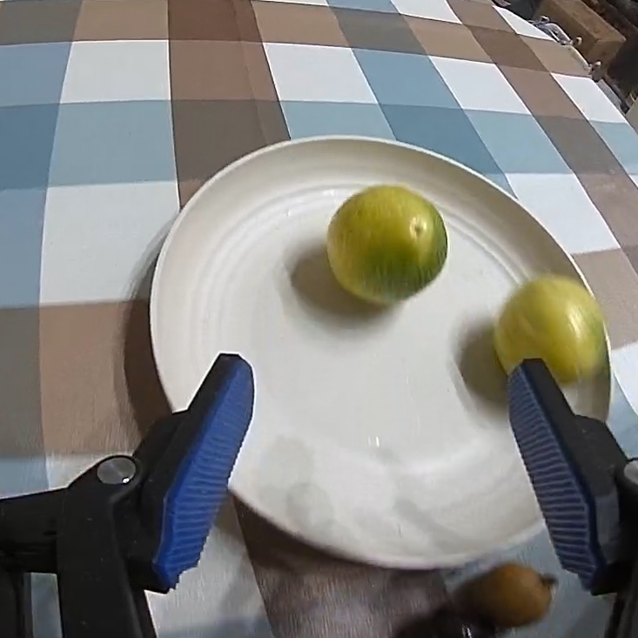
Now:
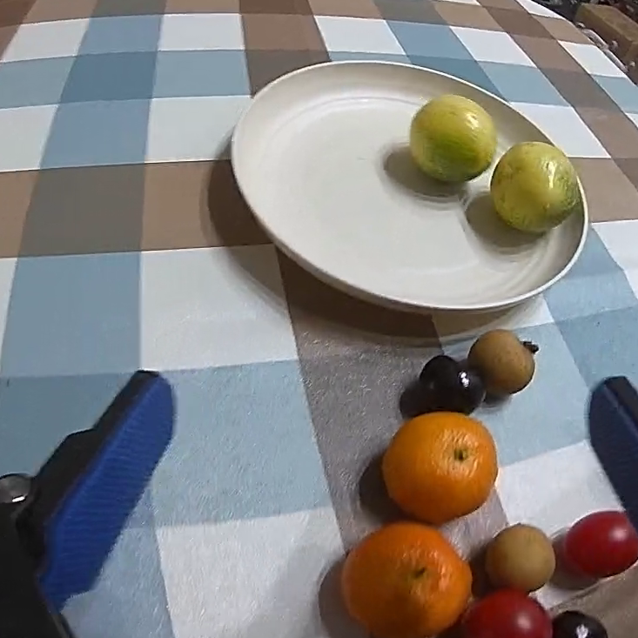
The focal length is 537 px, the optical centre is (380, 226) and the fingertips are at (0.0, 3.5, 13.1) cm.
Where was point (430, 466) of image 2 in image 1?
out of view
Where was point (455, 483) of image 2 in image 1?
out of view
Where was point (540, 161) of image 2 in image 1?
[566, 314]
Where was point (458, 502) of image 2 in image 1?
out of view
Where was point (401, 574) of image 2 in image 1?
out of view
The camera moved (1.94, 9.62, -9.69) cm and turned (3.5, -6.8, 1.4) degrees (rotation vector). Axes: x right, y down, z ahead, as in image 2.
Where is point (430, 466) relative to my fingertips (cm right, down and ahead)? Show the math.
Same point in image 1: out of view, so can't triangulate
Depth ≈ 19.7 cm
Right of the camera ≈ 2.0 cm
Down from the camera ≈ 9.6 cm
From the fingertips = (right, down, depth) − fingertips = (2.0, 9.6, 19.7) − (0.0, 3.5, 13.1) = (2.0, 6.1, 6.6) cm
Is that point where the fingertips would close? no
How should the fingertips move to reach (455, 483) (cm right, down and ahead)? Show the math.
Same point in image 1: out of view, so can't triangulate
Depth ≈ 19.4 cm
Right of the camera ≈ 3.0 cm
Down from the camera ≈ 10.2 cm
From the fingertips = (right, down, depth) − fingertips = (3.0, 10.2, 19.4) − (0.0, 3.5, 13.1) = (3.0, 6.7, 6.3) cm
Is that point where the fingertips would close? no
